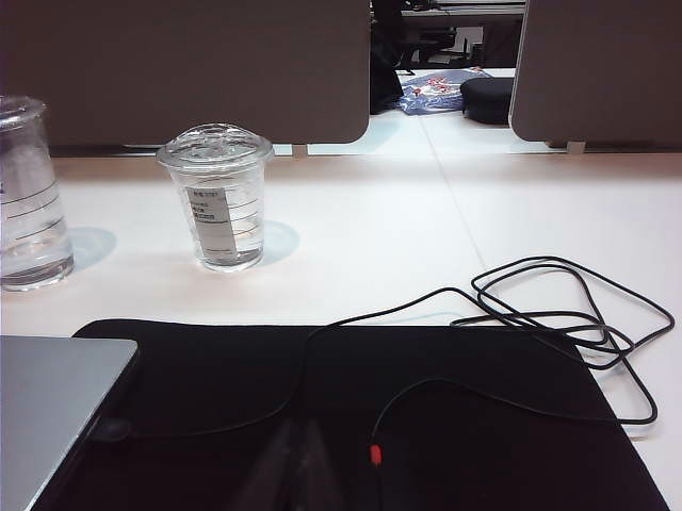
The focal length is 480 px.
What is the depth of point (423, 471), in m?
0.254
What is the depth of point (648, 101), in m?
0.658
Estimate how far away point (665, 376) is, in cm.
31.9
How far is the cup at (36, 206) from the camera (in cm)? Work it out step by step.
Real size ≈ 15.5 cm
Edge pixels: (36, 100), (36, 286)
Size in the image = 286 − 100 = 186 px
Distance = focal length × real size / size in the image = 480 × 15.5 / 186 = 40.0 cm
